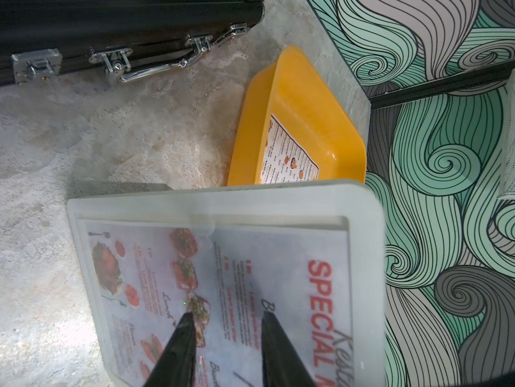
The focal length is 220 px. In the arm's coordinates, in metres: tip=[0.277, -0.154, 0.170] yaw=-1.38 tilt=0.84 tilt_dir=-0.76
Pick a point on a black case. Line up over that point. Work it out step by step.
Black case: at (164, 33)
Where the gripper would land: (166, 280)
Gap right in the picture ≈ 0.024 m
Gap up in the picture ≈ 0.182 m
Picture right, in the arm's axes = (cos(yaw), sin(yaw)) = (cos(-1.38), sin(-1.38)) = (0.190, -0.982)
Picture up, in the arm's axes = (-sin(yaw), cos(yaw)) = (0.982, 0.190)
Move = gap right × picture right + gap up × picture up = 0.024 × (0.190, -0.982) + 0.182 × (0.982, 0.190) = (0.183, 0.011) m
New position = tip + move = (0.277, -0.154) + (0.183, 0.011) = (0.460, -0.143) m
Length of the move = √(0.183² + 0.011²) = 0.183 m
Lined up before moving (within 0.02 m)? 0.183 ≥ 0.02, so no
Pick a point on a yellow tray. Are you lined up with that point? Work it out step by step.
Yellow tray: at (288, 93)
Where the gripper would land: (166, 280)
Gap right in the picture ≈ 0.261 m
Gap up in the picture ≈ 0.209 m
Picture right, in the arm's axes = (cos(yaw), sin(yaw)) = (cos(-1.38), sin(-1.38)) = (0.190, -0.982)
Picture up, in the arm's axes = (-sin(yaw), cos(yaw)) = (0.982, 0.190)
Move = gap right × picture right + gap up × picture up = 0.261 × (0.190, -0.982) + 0.209 × (0.982, 0.190) = (0.255, -0.217) m
New position = tip + move = (0.277, -0.154) + (0.255, -0.217) = (0.532, -0.371) m
Length of the move = √(0.255² + (-0.217)²) = 0.335 m
Lined up (within 0.02 m)? 0.335 ≥ 0.02, so no
